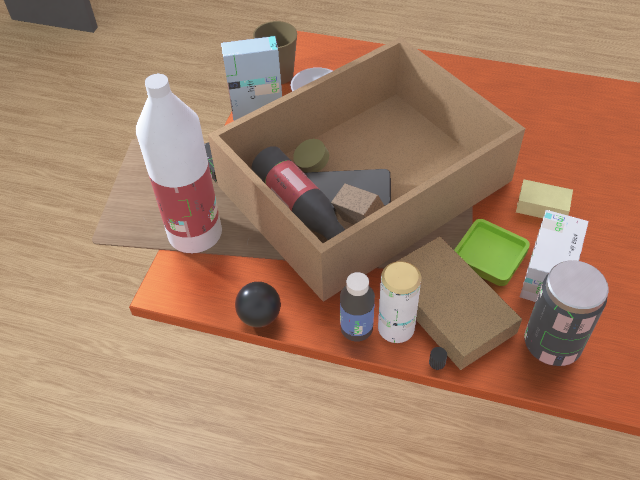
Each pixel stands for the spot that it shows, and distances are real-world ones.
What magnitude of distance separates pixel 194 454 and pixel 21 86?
1.70 m

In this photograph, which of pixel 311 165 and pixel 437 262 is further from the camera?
pixel 311 165

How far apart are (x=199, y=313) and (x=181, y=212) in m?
0.15

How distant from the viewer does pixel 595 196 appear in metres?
1.23

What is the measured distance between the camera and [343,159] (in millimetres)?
1293

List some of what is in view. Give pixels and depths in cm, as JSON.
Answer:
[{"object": "ball", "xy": [257, 304], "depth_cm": 104.5}, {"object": "bottle", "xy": [357, 308], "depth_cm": 100.8}]

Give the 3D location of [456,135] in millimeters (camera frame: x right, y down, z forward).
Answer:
(240, -183, 1301)

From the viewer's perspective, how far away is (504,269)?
1.14 m

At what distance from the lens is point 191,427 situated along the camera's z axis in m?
1.97

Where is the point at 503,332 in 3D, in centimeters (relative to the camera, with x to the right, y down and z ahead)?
(25.6, 12.9, 103.3)

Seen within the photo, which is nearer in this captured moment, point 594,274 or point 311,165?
point 594,274

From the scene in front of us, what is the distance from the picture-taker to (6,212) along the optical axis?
96.98 inches

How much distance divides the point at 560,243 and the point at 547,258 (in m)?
0.04

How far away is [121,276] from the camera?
7.504 feet

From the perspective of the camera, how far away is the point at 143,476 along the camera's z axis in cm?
189.3

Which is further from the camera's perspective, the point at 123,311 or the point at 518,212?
the point at 123,311

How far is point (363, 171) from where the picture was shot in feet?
4.06

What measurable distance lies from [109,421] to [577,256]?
1.40m
